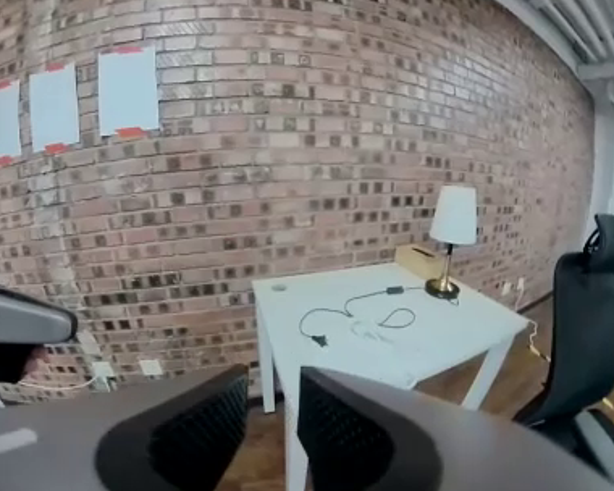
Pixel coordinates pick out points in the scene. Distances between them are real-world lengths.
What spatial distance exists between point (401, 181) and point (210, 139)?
2.614 ft

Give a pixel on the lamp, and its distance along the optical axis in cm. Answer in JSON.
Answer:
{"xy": [453, 223], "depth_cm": 72.9}

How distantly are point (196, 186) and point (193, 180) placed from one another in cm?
2.5

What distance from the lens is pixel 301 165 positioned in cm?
87.2

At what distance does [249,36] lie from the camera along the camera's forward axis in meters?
0.677

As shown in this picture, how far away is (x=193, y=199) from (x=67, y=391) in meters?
1.225

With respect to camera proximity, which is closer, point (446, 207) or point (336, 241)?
point (446, 207)

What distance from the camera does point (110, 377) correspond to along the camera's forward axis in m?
0.838

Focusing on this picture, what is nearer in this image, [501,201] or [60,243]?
[60,243]

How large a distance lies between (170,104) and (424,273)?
1.132 metres

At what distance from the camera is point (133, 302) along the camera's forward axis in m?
0.797

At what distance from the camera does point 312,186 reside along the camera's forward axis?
90.9 centimetres

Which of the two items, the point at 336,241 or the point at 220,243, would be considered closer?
the point at 220,243

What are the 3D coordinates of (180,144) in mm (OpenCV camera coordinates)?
(-418, -342, 711)

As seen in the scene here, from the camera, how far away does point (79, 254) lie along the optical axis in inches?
26.57

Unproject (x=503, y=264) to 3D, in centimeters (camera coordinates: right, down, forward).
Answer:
(139.3, 12.7, 150.6)

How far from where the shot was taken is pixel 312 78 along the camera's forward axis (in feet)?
2.598

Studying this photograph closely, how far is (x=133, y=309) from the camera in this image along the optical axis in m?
0.803
